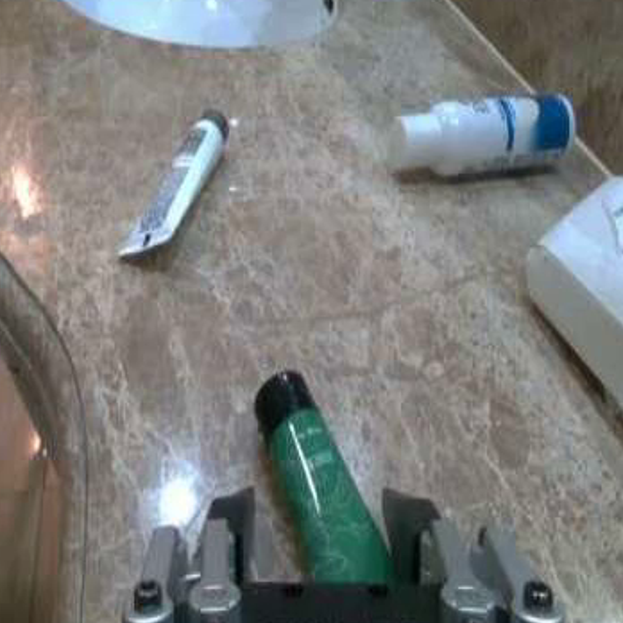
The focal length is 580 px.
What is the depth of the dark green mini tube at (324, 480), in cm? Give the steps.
True size ≈ 2.7 cm
Opposite edges: (279, 497), (349, 471)
Size in pixels = √((349 - 279)² + (497 - 471)²) = 75 px
Depth = focal length · true size / size in pixels = 580 · 2.7 / 75 = 20.9 cm
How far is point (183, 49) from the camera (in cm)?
48.4
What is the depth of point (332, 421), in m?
0.26
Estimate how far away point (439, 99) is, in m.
0.49
